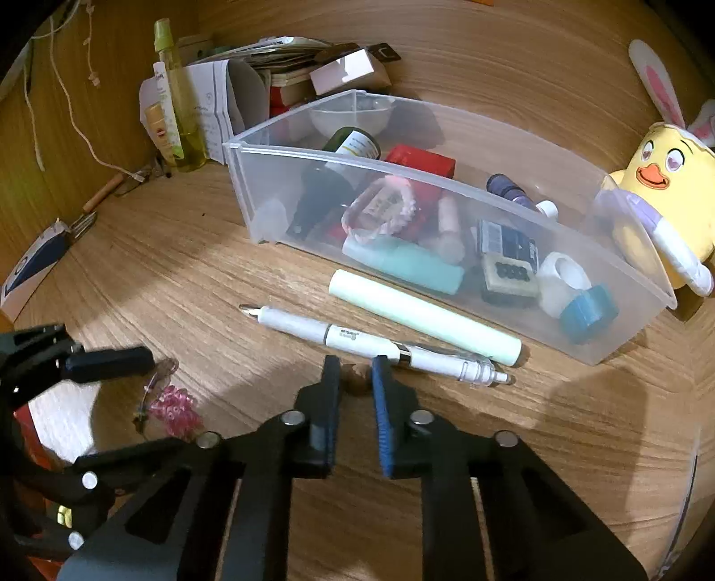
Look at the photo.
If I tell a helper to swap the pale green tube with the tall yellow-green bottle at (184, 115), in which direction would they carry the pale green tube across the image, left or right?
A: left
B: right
A
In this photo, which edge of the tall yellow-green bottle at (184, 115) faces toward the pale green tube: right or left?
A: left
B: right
B
